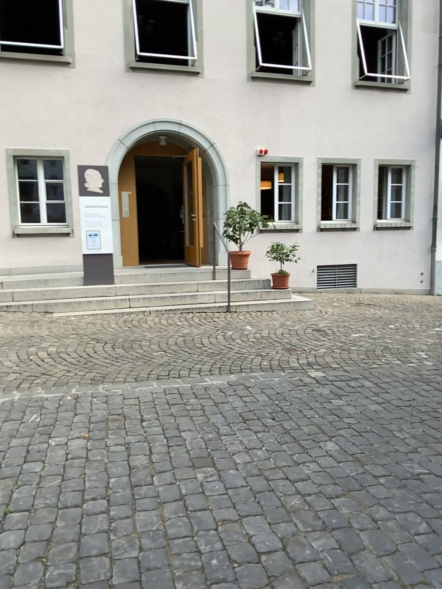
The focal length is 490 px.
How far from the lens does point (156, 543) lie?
2152mm

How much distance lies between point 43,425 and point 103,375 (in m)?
1.26

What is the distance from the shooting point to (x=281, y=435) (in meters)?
3.37

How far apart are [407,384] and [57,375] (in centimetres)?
333

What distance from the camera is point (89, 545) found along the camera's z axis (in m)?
2.14

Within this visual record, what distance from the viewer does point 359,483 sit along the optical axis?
2.70 metres

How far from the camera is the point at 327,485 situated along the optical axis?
105 inches

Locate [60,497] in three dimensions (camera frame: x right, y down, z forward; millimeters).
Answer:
(-835, 1053, 2516)

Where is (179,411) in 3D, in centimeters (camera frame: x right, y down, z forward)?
(-33, 93, 381)

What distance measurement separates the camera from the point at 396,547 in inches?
84.7

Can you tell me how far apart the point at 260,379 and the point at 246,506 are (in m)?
2.31

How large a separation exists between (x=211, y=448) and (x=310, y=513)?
2.93 ft

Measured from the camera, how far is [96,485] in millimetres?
2631

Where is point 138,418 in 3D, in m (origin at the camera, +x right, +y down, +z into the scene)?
(-0.62, 0.94, 3.63)

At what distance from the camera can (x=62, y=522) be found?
90.7 inches

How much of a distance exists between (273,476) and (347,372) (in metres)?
2.45

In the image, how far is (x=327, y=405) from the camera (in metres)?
4.03
